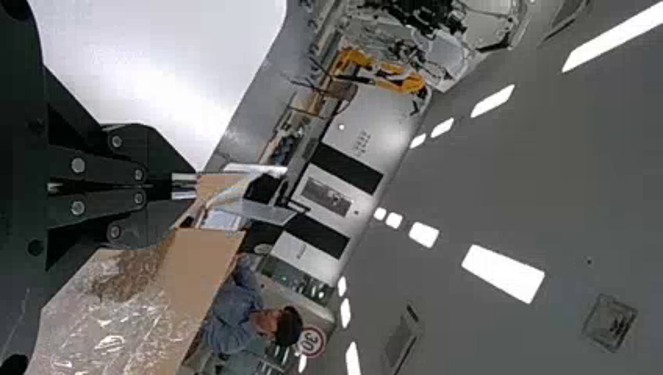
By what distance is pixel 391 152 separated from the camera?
9303 millimetres

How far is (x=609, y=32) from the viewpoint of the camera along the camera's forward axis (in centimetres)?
312.1

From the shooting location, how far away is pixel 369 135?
9.335 meters

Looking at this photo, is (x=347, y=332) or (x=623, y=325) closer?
(x=623, y=325)

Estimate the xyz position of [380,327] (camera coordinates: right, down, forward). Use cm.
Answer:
(71.3, 208.5, 496.0)

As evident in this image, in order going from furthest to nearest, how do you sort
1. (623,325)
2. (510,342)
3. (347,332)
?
1. (347,332)
2. (510,342)
3. (623,325)

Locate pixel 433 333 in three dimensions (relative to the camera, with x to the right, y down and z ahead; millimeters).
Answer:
(1053, 1534, 3488)

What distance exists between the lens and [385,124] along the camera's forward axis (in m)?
9.314

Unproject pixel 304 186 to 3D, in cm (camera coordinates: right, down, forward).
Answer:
(-78.4, 2.4, 946.6)

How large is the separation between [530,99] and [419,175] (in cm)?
317.7

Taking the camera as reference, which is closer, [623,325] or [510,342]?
[623,325]

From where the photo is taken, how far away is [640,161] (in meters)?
2.138

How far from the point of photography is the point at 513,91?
453.0 cm

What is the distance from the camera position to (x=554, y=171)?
2.910 metres

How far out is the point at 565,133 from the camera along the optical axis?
3011mm

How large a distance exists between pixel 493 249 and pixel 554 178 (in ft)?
2.734

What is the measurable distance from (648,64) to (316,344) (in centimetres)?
486.3

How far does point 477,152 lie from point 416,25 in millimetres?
2513

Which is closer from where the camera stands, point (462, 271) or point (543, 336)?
point (543, 336)

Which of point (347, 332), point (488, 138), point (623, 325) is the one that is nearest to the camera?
point (623, 325)

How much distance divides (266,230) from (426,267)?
3391 mm

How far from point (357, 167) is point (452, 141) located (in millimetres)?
3671

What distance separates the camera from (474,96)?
20.046 ft
